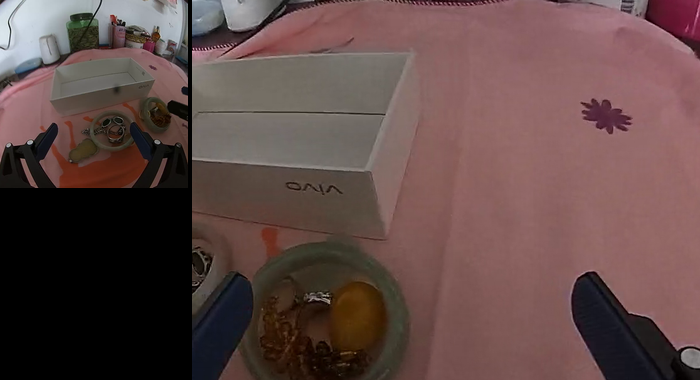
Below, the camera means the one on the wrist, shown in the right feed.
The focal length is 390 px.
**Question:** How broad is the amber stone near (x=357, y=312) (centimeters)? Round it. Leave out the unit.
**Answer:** 2

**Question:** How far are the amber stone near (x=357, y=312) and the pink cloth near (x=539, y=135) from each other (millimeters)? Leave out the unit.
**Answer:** 145

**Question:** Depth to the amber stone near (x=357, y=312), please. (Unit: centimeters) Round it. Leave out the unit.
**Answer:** 14

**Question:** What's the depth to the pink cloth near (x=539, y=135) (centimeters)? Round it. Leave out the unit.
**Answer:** 22

